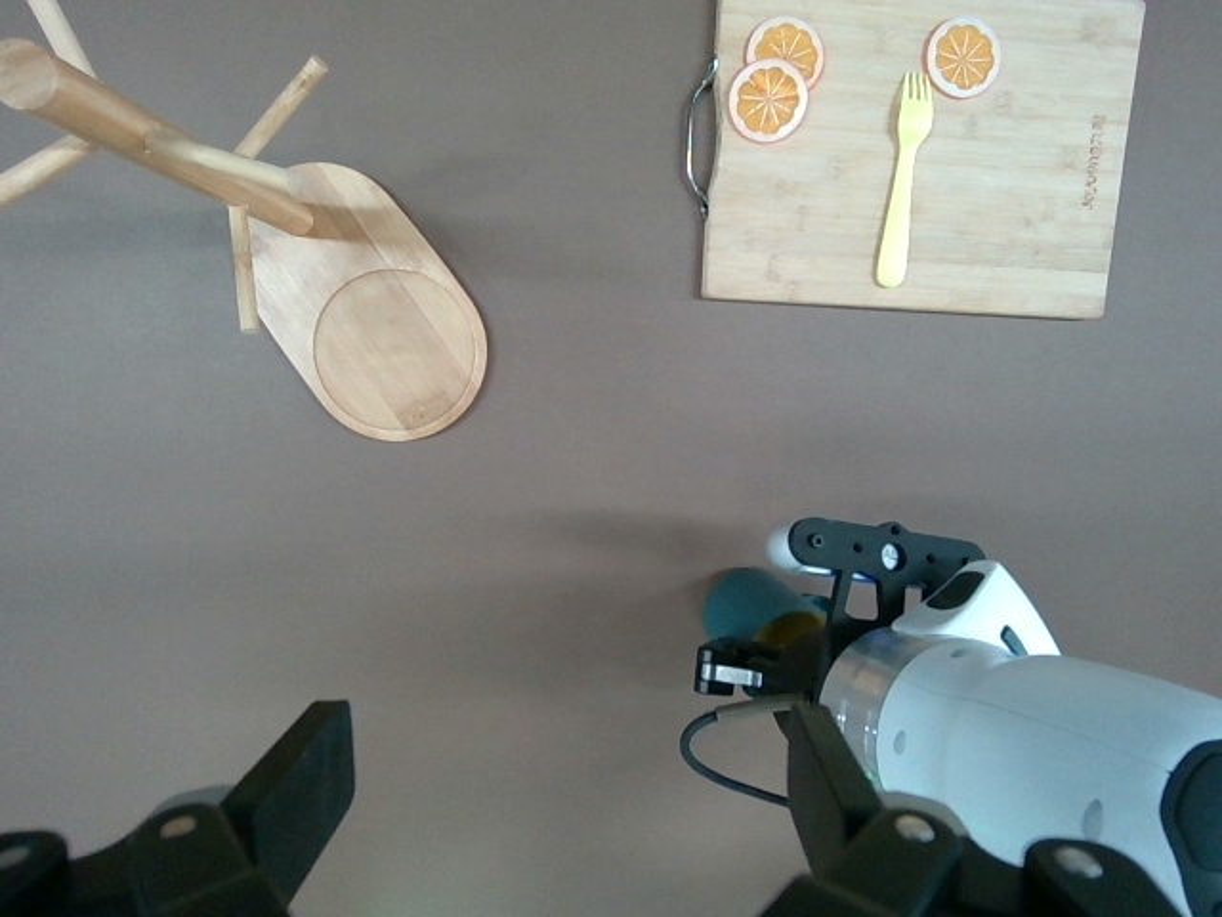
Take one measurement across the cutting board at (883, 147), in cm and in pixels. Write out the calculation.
Real size ≈ 32.6 cm
Edge pixels: (717, 139), (1121, 160)
Size in pixels = sqrt((1121 - 717)^2 + (160 - 139)^2) = 405 px
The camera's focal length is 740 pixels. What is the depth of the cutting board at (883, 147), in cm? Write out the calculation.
Depth = focal length * real size / size in pixels = 740 * 32.6 / 405 = 59.6 cm
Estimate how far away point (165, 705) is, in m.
0.59
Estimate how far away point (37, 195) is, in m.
0.53
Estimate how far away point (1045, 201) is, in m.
0.58
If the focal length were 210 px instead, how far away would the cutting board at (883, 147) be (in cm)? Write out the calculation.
Depth = focal length * real size / size in pixels = 210 * 32.6 / 405 = 16.9 cm
